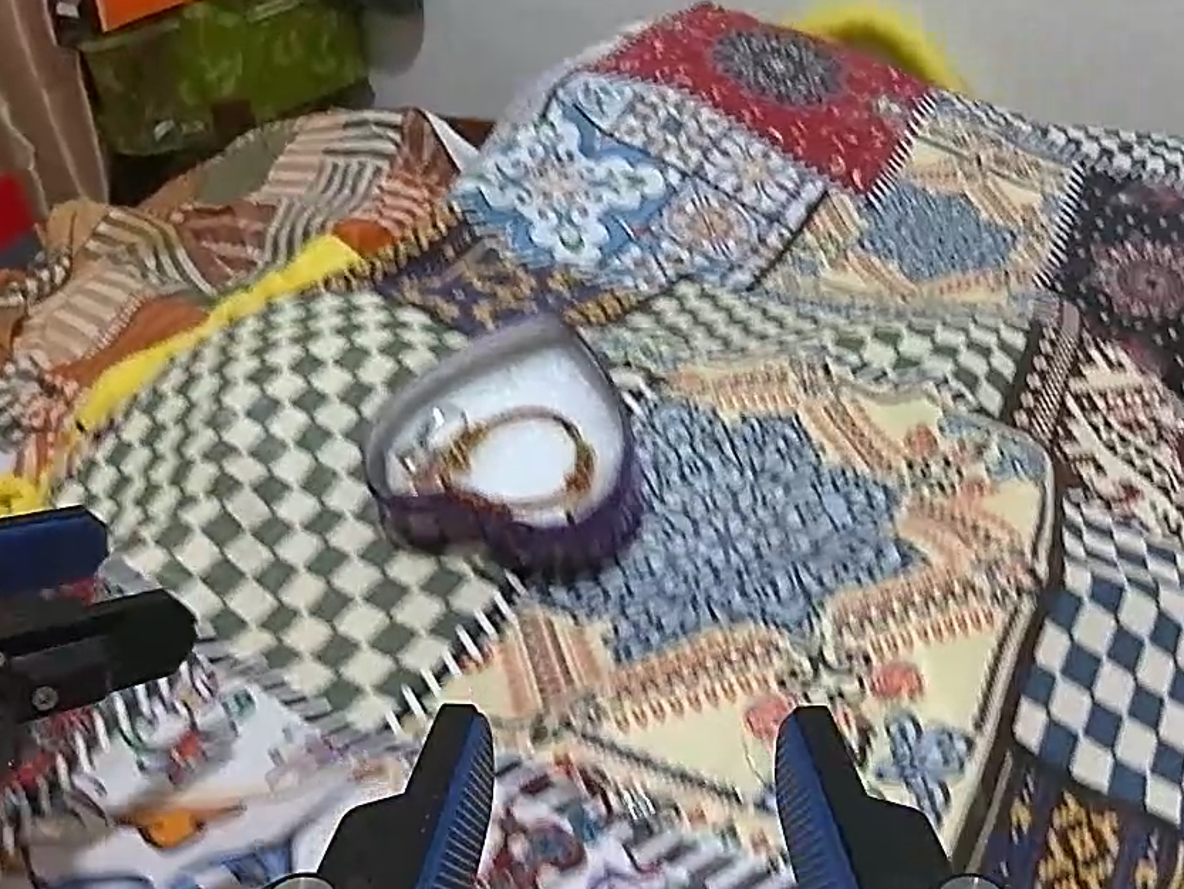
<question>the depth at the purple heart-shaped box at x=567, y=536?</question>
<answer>0.297 m.</answer>
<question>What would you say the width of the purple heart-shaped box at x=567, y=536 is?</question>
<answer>0.098 m.</answer>
